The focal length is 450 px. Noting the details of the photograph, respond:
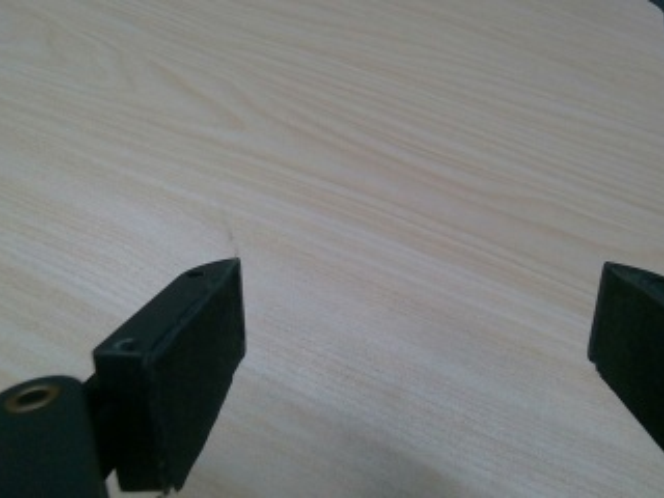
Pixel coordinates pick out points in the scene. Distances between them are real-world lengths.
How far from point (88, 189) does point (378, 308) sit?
0.401 ft

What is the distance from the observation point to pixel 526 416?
145 mm

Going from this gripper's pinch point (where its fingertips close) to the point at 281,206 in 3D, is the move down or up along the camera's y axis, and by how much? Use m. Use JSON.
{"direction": "up", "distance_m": 0.024}

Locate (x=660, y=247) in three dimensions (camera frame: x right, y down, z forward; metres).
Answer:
(0.156, 0.000, 0.199)

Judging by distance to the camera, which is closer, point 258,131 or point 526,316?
point 526,316

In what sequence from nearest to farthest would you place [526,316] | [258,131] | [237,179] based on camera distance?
[526,316], [237,179], [258,131]

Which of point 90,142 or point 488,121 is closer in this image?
point 90,142

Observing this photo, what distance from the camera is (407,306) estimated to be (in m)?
0.167

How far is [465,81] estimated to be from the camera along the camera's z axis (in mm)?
264

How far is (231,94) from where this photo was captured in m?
0.230

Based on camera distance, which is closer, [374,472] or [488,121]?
[374,472]

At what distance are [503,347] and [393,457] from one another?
5.8 centimetres

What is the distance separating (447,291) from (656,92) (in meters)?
0.241

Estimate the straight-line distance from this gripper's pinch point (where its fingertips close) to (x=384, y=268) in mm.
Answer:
65

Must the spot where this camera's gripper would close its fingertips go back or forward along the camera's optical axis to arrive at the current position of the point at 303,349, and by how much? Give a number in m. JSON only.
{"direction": "forward", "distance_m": 0.042}

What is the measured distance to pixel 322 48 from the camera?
0.266 metres

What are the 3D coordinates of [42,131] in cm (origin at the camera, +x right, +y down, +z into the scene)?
(-12.1, -5.0, 20.1)

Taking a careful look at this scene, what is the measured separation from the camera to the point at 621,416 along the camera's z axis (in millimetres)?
148

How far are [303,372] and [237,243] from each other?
0.187 ft

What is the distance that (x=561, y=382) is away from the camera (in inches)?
6.04

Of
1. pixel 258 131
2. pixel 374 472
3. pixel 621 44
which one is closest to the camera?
pixel 374 472

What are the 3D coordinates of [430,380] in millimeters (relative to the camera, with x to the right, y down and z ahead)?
(33, 45, 150)

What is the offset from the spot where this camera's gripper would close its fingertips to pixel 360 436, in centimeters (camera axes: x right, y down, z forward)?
(-1.0, 5.1, 2.6)

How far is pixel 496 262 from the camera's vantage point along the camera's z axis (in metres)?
0.184

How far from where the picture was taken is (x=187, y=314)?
0.252 ft

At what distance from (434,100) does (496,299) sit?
5.07 inches

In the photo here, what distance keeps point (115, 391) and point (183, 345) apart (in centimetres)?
1.1
